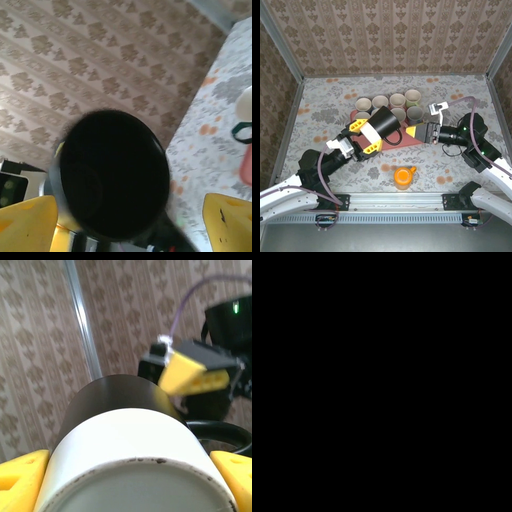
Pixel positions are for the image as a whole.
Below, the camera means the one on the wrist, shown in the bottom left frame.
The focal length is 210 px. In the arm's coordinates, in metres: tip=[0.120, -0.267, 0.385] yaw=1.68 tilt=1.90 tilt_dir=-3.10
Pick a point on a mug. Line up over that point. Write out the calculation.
Mug: at (132, 433)
Where the gripper would land: (133, 461)
Gap right in the image: about 0.004 m
Gap up in the image: about -0.021 m (as if seen from straight overhead; perspective puts the point's pixel above the landing spot)
Image right, in the arm's axes = (cos(yaw), sin(yaw)) = (cos(1.68), sin(1.68)) = (-0.109, 0.994)
Image up, in the arm's axes = (-sin(yaw), cos(yaw)) = (-0.994, -0.109)
Move = gap right * image right + gap up * image up = 0.004 * (-0.109, 0.994) + (-0.021) * (-0.994, -0.109) = (0.020, 0.006) m
New position = tip + move = (0.120, -0.267) + (0.020, 0.006) = (0.140, -0.261) m
Distance to move = sqrt(0.020^2 + 0.006^2) = 0.021 m
Lined up to begin with (within 0.02 m)? 0.021 >= 0.02, so no
